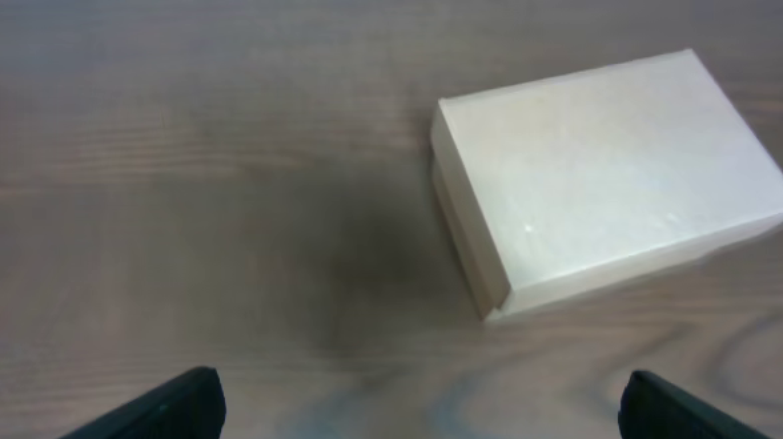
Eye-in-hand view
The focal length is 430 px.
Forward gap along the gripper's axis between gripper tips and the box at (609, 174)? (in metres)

0.182 m.

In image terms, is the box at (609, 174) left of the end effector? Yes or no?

No

